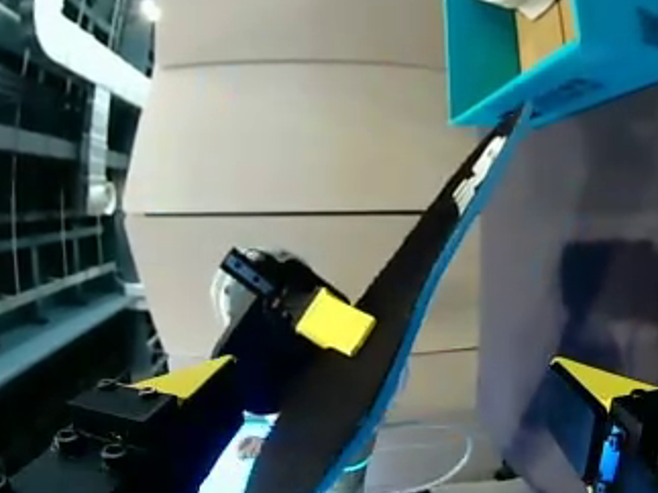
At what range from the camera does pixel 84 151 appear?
4847 mm

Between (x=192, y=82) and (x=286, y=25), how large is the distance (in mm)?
483

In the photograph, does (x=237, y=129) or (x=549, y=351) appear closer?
(x=549, y=351)

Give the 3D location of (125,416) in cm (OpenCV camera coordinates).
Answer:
(-4.2, 3.4, 7.4)

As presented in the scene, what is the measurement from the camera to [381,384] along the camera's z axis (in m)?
0.16

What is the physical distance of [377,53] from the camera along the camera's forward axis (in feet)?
5.80

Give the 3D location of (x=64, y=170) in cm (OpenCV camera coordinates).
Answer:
(-363.0, -92.2, 494.9)

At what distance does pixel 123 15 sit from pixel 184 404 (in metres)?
6.59

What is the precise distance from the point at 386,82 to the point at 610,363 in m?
1.60

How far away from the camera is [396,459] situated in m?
2.02

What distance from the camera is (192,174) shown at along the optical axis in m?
1.63

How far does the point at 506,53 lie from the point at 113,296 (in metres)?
6.39

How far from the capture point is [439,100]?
177.2 centimetres

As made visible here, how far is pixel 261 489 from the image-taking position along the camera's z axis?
0.19 metres

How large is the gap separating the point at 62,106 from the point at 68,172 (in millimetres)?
875

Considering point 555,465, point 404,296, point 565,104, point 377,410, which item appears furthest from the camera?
point 555,465

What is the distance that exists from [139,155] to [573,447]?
1811 millimetres

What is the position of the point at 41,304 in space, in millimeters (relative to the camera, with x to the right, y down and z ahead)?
(-3819, 832, 4707)

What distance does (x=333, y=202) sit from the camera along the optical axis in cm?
163.1

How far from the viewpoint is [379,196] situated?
5.399 feet

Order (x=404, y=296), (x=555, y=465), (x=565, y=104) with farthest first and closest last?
(x=555, y=465), (x=565, y=104), (x=404, y=296)

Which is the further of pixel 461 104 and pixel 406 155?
pixel 406 155

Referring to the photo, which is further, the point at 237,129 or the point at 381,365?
the point at 237,129
